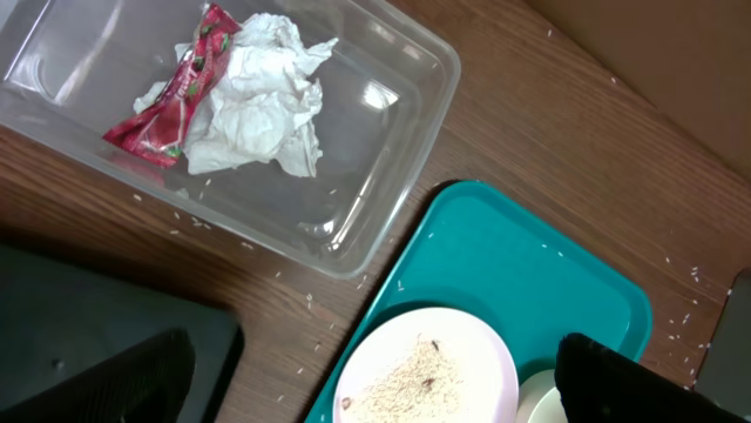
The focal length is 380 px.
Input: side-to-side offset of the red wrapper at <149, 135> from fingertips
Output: 17.6 cm left
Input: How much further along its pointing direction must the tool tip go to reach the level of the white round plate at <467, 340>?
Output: about 21.6 cm
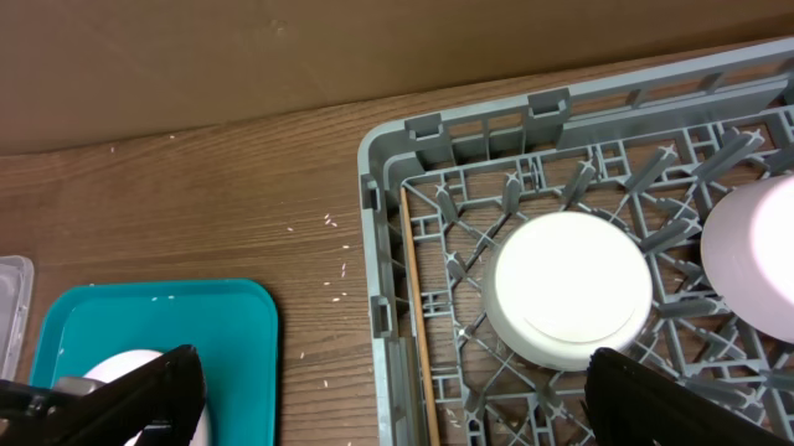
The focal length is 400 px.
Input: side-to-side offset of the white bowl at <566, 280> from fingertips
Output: 11.3 cm right
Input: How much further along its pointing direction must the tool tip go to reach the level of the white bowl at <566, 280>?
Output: about 15.4 cm
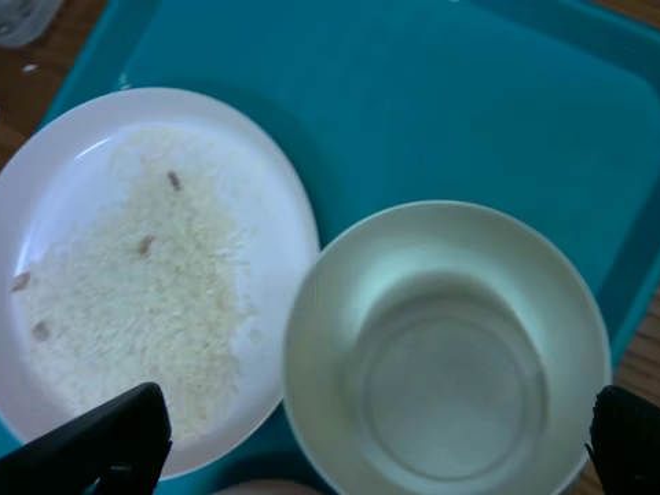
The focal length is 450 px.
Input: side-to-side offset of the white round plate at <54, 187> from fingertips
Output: 17.5 cm left
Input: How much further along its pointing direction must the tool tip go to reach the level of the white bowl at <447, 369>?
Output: about 8.9 cm
